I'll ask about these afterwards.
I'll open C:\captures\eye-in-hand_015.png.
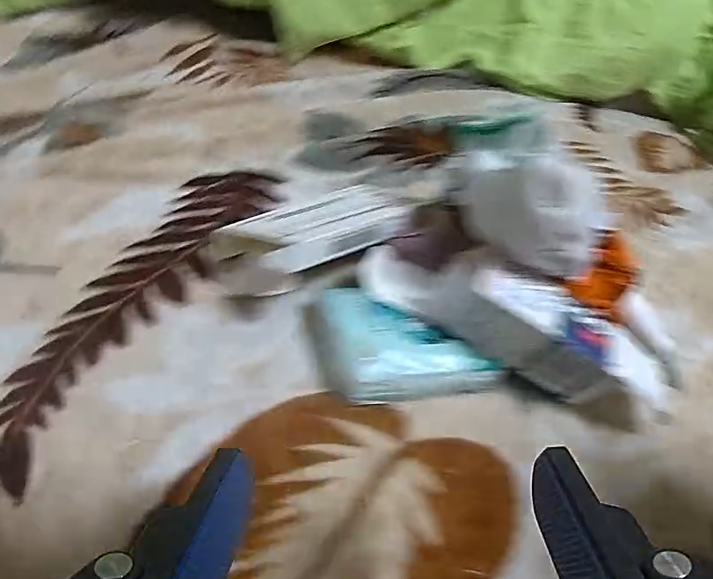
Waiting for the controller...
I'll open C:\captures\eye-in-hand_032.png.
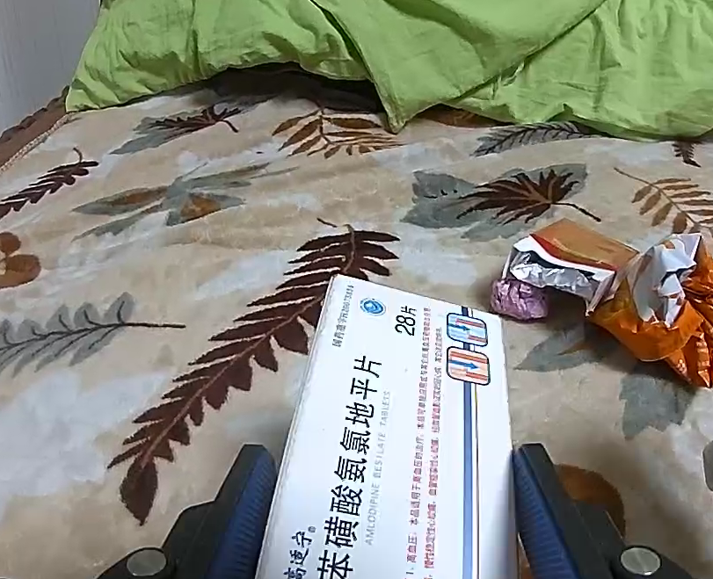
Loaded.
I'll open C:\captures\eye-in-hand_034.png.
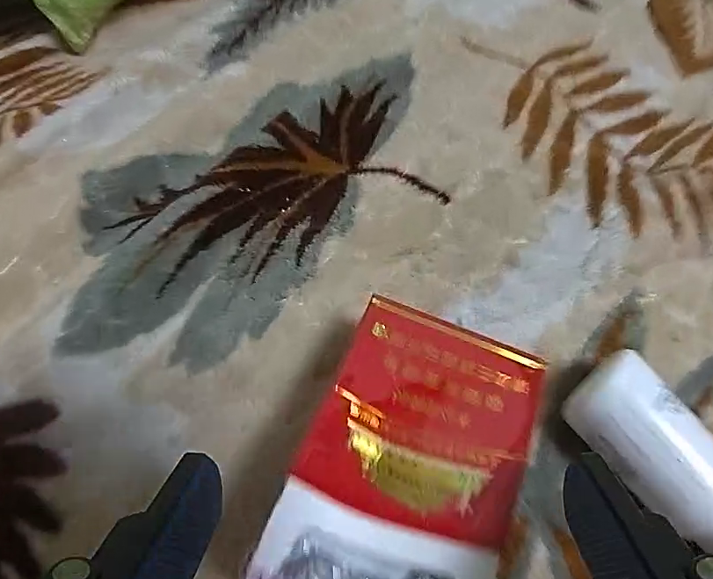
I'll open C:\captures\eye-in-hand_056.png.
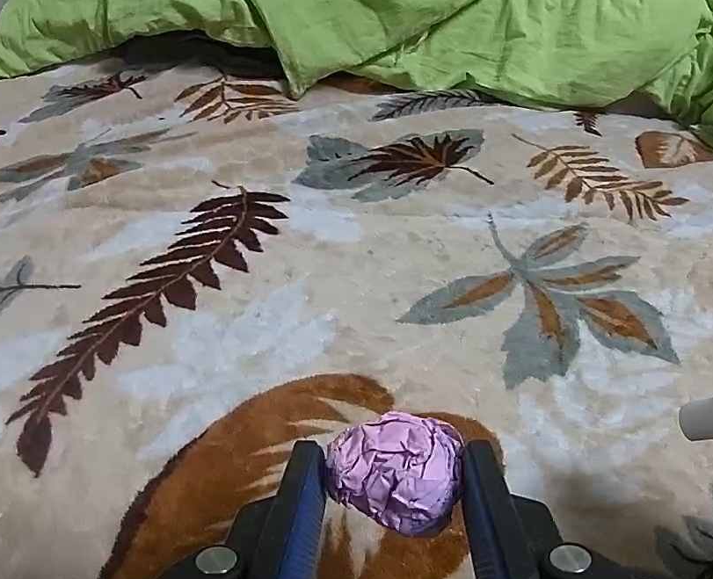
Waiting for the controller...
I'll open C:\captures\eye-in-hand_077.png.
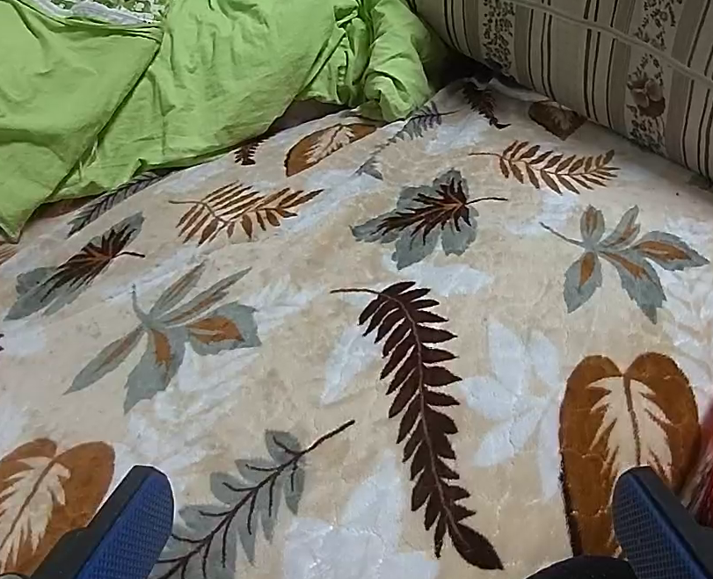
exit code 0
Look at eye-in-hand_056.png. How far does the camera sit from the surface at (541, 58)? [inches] The surface at (541, 58) is at a depth of 22.5 inches.
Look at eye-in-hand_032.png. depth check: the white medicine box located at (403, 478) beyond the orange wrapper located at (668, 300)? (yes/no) No.
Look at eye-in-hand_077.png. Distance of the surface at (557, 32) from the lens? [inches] Judging by eye, the surface at (557, 32) is 23.6 inches from the camera.
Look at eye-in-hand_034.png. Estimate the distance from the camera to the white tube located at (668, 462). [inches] Relative to the camera, the white tube located at (668, 462) sits at a depth of 5.1 inches.
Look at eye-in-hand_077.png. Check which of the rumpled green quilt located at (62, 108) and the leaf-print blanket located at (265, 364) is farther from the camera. Of the rumpled green quilt located at (62, 108) and the leaf-print blanket located at (265, 364), the camera is farther from the rumpled green quilt.
